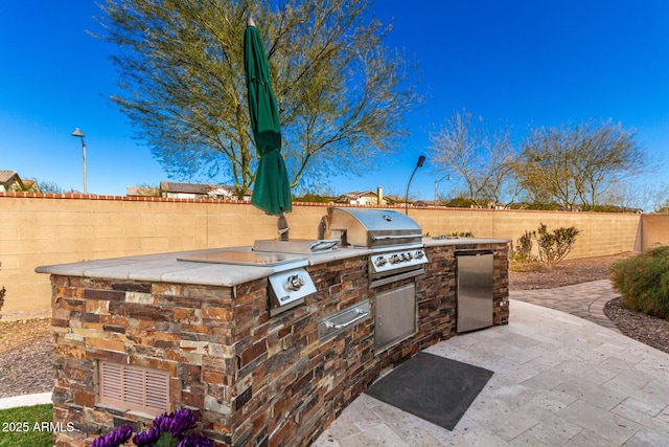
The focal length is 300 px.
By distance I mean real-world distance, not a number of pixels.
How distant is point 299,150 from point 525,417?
7.62m

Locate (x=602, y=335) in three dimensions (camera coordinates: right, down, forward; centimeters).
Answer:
(354, 148, 394)

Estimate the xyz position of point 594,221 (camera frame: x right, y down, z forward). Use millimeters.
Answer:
(10914, -88, 12516)

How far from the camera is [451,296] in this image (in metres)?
3.75

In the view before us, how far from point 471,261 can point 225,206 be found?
498cm

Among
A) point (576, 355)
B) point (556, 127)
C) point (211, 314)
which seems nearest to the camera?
point (211, 314)

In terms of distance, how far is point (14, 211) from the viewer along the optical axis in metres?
4.83

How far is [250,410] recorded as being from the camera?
1455 millimetres

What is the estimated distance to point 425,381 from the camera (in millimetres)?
2764

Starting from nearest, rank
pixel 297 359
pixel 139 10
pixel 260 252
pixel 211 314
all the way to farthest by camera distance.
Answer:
pixel 211 314 < pixel 297 359 < pixel 260 252 < pixel 139 10

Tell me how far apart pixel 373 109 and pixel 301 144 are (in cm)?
230

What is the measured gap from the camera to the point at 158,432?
1.27m

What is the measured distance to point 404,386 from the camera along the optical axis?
2.67 m

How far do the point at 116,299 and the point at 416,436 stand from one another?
6.77 feet

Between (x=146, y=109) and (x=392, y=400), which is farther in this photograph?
(x=146, y=109)

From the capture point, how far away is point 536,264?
31.5ft

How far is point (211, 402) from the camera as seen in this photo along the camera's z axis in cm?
136

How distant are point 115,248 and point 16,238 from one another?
133 cm

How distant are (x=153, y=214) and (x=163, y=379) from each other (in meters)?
5.14

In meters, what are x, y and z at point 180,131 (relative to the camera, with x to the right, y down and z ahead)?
(-3.80, -2.27, 7.35)

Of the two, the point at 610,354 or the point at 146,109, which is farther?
the point at 146,109

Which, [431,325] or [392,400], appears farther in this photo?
[431,325]

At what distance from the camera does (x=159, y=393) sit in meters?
1.50
